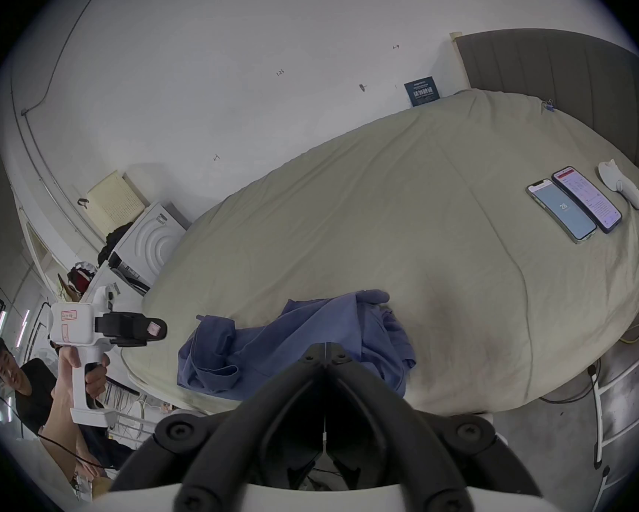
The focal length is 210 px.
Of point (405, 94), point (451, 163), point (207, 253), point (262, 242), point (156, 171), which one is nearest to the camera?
point (451, 163)

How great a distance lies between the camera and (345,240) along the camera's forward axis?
398mm

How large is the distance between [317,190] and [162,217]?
139.1 cm

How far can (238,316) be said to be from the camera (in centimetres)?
41.0

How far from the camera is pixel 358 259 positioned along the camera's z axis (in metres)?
0.352

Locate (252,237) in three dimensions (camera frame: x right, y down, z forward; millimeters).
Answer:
(-200, -55, 611)

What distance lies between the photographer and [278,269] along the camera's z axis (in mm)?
444

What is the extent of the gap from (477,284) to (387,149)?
1.648 feet

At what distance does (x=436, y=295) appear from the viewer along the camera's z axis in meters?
0.242

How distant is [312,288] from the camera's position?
1.184 ft

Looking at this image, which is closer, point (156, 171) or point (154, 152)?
point (154, 152)

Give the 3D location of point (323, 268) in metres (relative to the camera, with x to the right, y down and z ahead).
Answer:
(0.006, 0.022, 0.380)

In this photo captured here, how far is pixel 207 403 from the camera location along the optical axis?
1.091 feet

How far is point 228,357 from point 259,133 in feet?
3.958

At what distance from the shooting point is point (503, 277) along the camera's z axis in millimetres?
200

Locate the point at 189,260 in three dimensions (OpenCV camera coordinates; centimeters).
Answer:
(-59.2, 1.9, 84.1)

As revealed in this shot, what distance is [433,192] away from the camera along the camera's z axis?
0.358 meters

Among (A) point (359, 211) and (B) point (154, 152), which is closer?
(A) point (359, 211)

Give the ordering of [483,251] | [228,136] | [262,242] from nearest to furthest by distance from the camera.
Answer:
1. [483,251]
2. [262,242]
3. [228,136]

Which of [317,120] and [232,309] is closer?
[232,309]

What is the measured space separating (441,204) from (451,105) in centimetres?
65.1

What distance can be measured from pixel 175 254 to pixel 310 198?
1.001 meters

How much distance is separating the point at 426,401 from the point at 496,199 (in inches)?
13.11
